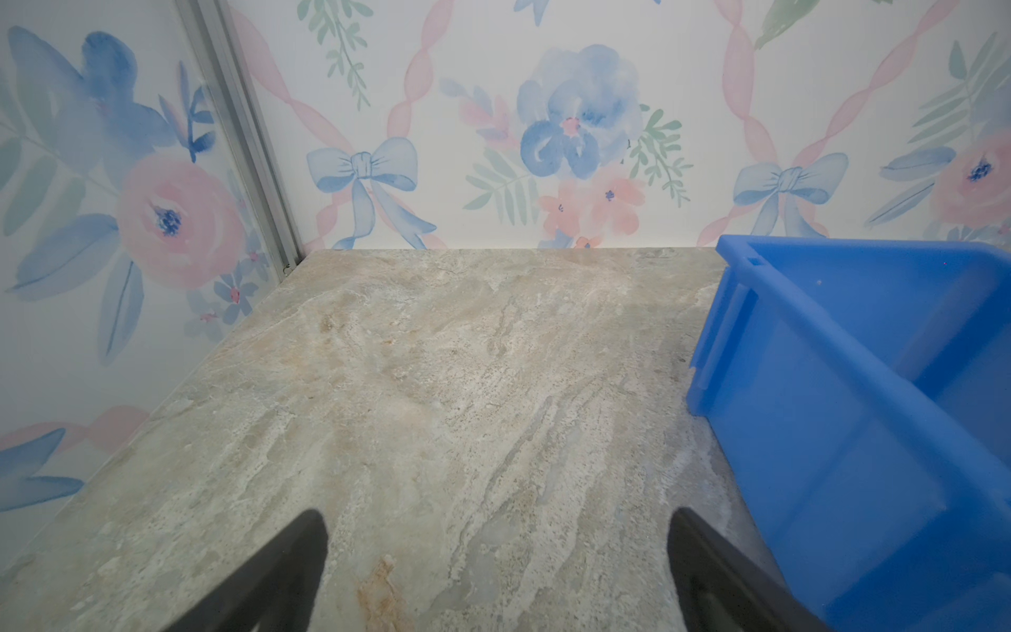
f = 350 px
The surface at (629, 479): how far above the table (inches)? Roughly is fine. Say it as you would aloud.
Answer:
zero inches
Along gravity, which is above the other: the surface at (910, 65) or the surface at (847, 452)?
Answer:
the surface at (910, 65)
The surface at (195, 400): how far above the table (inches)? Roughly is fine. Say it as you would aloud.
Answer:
zero inches
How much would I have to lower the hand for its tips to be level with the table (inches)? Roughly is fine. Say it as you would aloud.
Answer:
four inches
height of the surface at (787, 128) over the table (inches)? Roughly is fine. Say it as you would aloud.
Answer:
five inches
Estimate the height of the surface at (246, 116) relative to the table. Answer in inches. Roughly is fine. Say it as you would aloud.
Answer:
six inches
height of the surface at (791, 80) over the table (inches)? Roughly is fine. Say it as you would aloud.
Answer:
seven inches
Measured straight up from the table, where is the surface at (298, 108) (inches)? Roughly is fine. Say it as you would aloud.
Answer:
six inches
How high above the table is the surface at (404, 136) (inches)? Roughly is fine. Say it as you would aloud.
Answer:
five inches
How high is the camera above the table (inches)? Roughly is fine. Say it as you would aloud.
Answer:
eight inches
